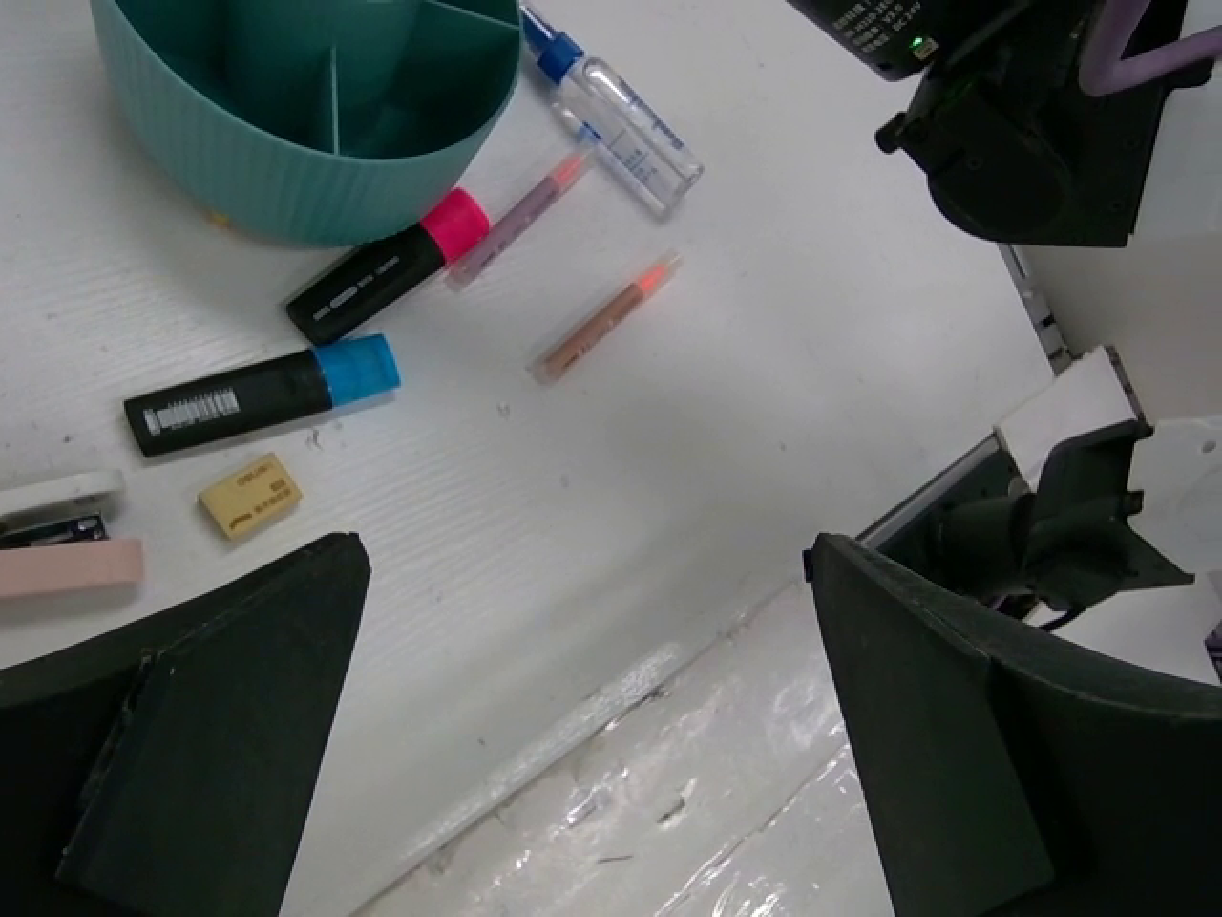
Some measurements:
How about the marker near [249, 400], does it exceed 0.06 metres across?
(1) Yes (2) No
2

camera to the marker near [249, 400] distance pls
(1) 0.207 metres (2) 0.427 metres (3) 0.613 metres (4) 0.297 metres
4

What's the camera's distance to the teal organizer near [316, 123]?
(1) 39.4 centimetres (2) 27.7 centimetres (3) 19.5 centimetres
2

